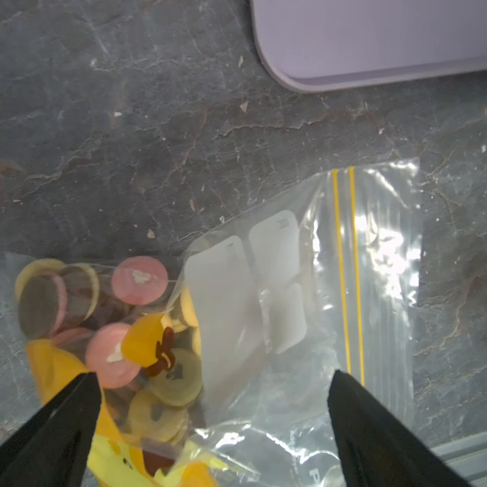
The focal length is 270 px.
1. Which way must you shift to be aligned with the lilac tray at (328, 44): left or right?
That's right.
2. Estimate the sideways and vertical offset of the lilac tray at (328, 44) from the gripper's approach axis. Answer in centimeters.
It's 7.3 centimeters right and 11.1 centimeters up.
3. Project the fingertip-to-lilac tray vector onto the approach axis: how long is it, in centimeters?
Around 13.8 centimeters forward.
